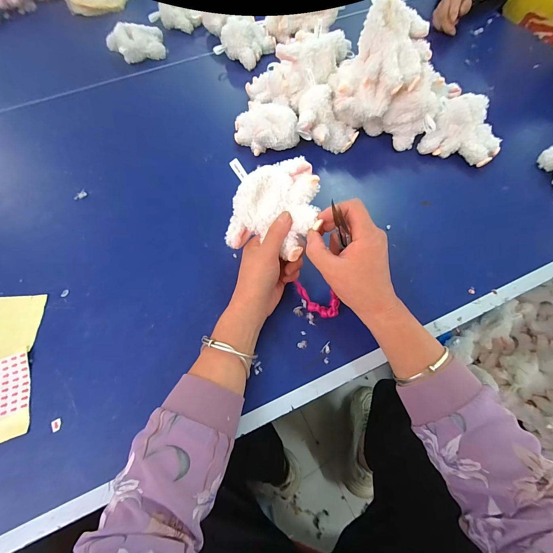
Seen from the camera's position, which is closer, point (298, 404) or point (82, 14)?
point (298, 404)

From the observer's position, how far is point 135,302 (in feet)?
1.289

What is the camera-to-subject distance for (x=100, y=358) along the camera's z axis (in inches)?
13.99

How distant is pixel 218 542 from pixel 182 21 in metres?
1.037

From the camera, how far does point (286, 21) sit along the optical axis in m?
0.604

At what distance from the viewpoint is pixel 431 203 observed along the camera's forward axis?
1.463 ft

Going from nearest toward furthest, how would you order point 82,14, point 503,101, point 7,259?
point 7,259 → point 503,101 → point 82,14

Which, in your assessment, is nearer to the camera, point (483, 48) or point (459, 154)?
point (459, 154)

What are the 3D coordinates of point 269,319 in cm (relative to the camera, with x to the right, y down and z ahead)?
(-1.0, 5.8, 36.9)

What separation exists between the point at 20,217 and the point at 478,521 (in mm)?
719

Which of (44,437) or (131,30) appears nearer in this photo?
(44,437)

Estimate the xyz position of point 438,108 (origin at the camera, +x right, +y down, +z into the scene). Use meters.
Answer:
(0.271, -0.281, 0.458)

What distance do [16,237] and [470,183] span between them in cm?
73.8

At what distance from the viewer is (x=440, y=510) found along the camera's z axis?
0.366 m

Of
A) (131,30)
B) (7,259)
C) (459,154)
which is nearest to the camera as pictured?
(7,259)

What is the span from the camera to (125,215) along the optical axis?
17.93 inches

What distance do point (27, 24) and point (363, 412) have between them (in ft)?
4.479

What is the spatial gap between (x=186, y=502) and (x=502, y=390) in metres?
0.820

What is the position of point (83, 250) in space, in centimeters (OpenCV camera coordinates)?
(-30.5, -4.0, 43.3)

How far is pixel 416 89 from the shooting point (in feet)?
1.402

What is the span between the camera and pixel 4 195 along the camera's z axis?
1.550ft

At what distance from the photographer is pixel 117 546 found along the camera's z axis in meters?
0.213

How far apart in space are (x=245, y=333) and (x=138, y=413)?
0.158 m
